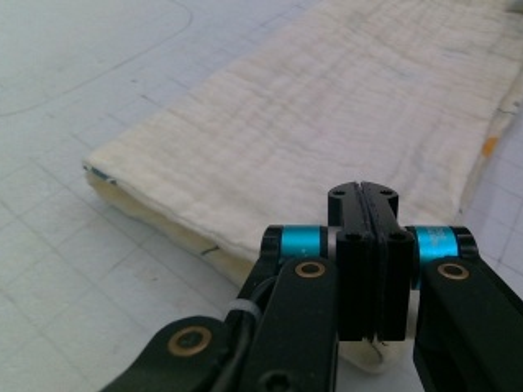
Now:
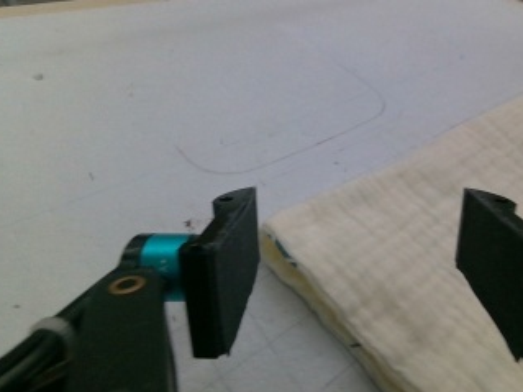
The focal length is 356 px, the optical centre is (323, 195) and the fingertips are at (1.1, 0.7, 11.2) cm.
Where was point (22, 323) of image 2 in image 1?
out of view
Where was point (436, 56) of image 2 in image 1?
out of view
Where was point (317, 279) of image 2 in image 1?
[136, 187]
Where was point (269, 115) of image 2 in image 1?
[59, 51]
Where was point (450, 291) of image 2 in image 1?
[290, 165]
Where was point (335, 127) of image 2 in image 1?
[137, 47]
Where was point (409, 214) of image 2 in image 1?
[240, 99]
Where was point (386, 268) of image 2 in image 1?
[218, 160]
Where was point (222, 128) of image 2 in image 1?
[0, 73]
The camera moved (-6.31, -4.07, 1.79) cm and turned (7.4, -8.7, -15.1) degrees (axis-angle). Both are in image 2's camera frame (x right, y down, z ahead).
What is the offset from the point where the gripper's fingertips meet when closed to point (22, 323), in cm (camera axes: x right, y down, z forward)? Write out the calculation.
Match in image 1: out of view, so can't triangulate
Depth by eye ~ 11.9 cm
Right of the camera = (x - centre x) * depth / focal length = (22 - 323) * 11.9 / 356 = -10.1 cm
Down from the camera = (y - centre y) * depth / focal length = (323 - 195) * 11.9 / 356 = 4.3 cm
From the fingertips = (right, down, depth) - fingertips = (-10.1, 4.3, 11.9) - (1.1, 0.7, 11.2) = (-11.2, 3.6, 0.7) cm
Would closing now pinch that exact spot? no
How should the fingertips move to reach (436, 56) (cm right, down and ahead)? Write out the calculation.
Match in image 1: out of view, so can't triangulate
Depth by eye ~ 31.8 cm
Right of the camera = (x - centre x) * depth / focal length = (436 - 323) * 31.8 / 356 = 10.1 cm
Down from the camera = (y - centre y) * depth / focal length = (56 - 195) * 31.8 / 356 = -12.4 cm
From the fingertips = (right, down, depth) - fingertips = (10.1, -12.4, 31.8) - (1.1, 0.7, 11.2) = (9.0, -13.1, 20.6) cm
Would closing now pinch that exact spot? no
